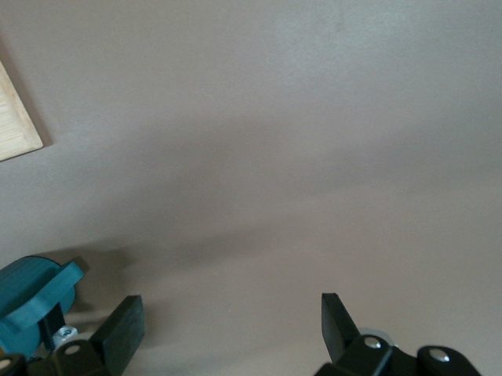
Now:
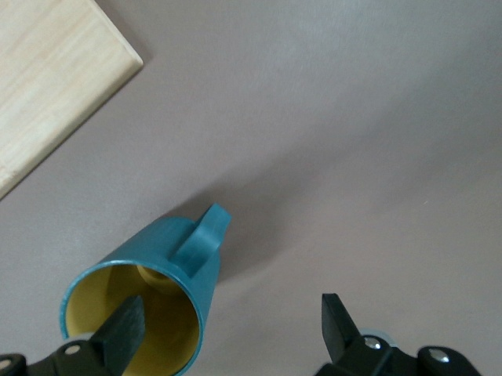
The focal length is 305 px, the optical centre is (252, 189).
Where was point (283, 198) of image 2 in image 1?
[131, 271]
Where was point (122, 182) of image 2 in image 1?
[6, 221]
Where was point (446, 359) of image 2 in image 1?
on the gripper
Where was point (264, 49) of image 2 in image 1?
[142, 169]
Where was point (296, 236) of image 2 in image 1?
hidden
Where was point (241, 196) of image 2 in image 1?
[99, 260]
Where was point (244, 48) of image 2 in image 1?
[127, 163]
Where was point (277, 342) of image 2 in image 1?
hidden
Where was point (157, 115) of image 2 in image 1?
[46, 184]
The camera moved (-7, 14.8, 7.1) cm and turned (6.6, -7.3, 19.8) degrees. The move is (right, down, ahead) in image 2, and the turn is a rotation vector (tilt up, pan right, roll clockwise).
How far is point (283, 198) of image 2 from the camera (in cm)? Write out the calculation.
Match in image 1: (131, 271)
Lens distortion: small
Without the rotation = (131, 271) rotated by (-6.6, 7.3, -19.8) degrees = (210, 336)
Disparity in y = 336 − 198 = 138 px
Pixels from centre = 336 − 189 = 147 px
Depth = (focal length × move down − pixels from centre × move ahead) ÷ disparity = (305 × 14.8 − 147 × 7.1) ÷ 138 = (4514 − 1043.7) ÷ 138 = 3470.3 ÷ 138 = 25.1 cm
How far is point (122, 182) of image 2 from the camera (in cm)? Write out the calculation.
Match in image 1: (6, 221)
Lens distortion: small
Without the rotation = (6, 221) rotated by (-6.6, 7.3, -19.8) degrees = (86, 324)
Disparity in y = 324 − 182 = 142 px
Pixels from centre = 324 − 189 = 135 px
Depth = (focal length × move down − pixels from centre × move ahead) ÷ disparity = (305 × 14.8 − 135 × 7.1) ÷ 142 = (4514 − 958.5) ÷ 142 = 3555.5 ÷ 142 = 25.0 cm
